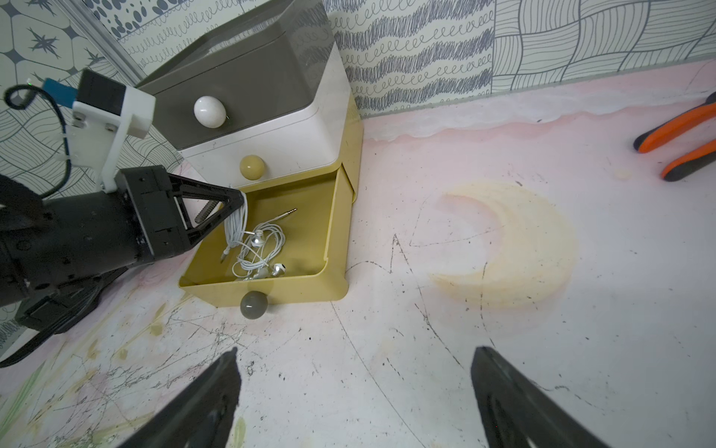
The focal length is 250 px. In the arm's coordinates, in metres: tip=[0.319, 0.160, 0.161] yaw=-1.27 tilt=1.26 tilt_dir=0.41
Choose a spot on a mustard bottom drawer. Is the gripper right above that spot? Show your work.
Mustard bottom drawer: at (317, 226)
Spot straight below the gripper: (415, 425)
Gap right in the image ≈ -0.103 m
Gap up in the image ≈ 0.213 m
Image right, in the arm's axes = (cos(yaw), sin(yaw)) = (cos(-1.27), sin(-1.27)) = (0.296, -0.955)
Image up, in the arm's axes = (-sin(yaw), cos(yaw)) = (0.955, 0.296)
Move = gap right × image right + gap up × image up = -0.103 × (0.296, -0.955) + 0.213 × (0.955, 0.296) = (0.173, 0.161) m
New position = tip + move = (0.319, 0.160) + (0.173, 0.161) = (0.492, 0.321) m
Length of the move = √(0.173² + 0.161²) = 0.236 m
Lined up (within 0.02 m)? 0.236 ≥ 0.02, so no
